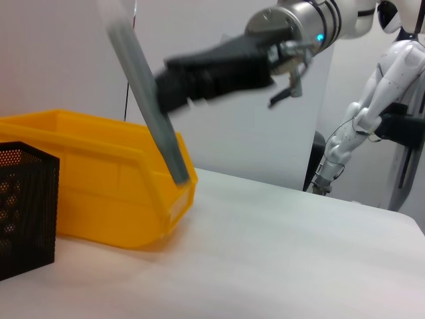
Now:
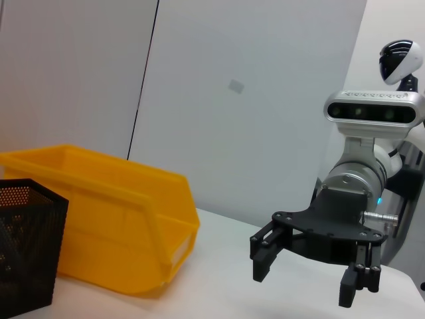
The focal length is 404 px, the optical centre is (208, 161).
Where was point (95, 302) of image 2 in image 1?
[99, 257]
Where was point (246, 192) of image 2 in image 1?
[245, 148]
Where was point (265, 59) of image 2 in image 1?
[256, 9]
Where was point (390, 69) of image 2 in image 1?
[388, 16]
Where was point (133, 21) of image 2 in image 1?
out of view
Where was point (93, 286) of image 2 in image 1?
[96, 243]
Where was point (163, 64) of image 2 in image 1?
[151, 23]
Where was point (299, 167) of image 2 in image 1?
[297, 119]
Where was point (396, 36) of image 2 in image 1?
out of view
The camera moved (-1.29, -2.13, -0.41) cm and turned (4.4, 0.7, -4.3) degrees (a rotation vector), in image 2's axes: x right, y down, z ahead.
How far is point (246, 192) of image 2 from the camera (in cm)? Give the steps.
Match in image 1: (245, 148)
Lens distortion: small
Without the rotation = (245, 148) rotated by (-4.4, -0.7, 4.3) degrees = (240, 182)
Parallax in y = 182 − 192 = -10 px
Pixels from centre = 182 − 161 = 21 px
Depth = (focal length × move down − pixels from centre × move ahead) ÷ parallax = (404 × (-2.13) − 21 × (-0.41)) ÷ (-10) = (-860.52 − (-8.61)) ÷ (-10) = -851.91 ÷ (-10) = 85.2 cm
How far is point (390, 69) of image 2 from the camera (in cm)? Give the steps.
Match in image 1: (388, 16)
Lens distortion: small
Without the rotation = (388, 16) rotated by (-4.4, -0.7, 4.3) degrees = (387, 64)
Parallax in y = 64 − 69 = -5 px, too small to triangulate
Depth ≈ 187.7 cm
